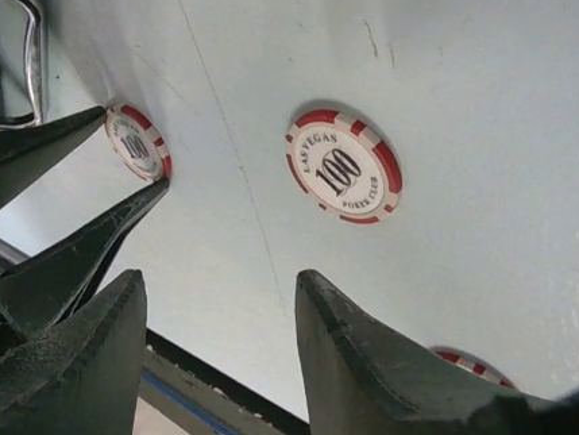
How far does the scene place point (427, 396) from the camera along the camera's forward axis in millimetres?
72

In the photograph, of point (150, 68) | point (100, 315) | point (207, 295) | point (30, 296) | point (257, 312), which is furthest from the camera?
point (207, 295)

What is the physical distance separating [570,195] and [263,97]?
0.090 meters

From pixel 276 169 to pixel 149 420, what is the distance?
484 millimetres

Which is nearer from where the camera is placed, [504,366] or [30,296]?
[30,296]

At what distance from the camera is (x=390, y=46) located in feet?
0.475

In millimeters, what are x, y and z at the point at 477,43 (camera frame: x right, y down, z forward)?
(40, -38, 131)

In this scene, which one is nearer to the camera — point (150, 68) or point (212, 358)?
point (150, 68)

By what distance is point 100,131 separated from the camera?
0.885ft

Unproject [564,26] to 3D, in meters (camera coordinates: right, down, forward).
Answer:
(0.053, -0.037, 0.118)

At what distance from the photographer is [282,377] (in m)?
0.313

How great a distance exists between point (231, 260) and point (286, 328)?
42mm

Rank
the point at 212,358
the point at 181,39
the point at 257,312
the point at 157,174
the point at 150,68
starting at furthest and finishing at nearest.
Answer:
the point at 212,358 > the point at 257,312 > the point at 157,174 > the point at 150,68 > the point at 181,39

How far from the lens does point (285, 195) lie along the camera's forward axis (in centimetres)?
21.0

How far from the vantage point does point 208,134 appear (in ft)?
0.708

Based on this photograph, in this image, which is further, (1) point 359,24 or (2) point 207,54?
(2) point 207,54

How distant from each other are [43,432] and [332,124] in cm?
12.5

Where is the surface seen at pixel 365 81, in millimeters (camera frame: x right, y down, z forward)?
(19, -36, 156)

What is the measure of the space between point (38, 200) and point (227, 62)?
0.269 metres

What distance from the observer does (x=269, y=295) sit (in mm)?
265

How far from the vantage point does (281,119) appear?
0.612ft

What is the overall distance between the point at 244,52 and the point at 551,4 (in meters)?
0.088

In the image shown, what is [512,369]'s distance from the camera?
7.58 inches
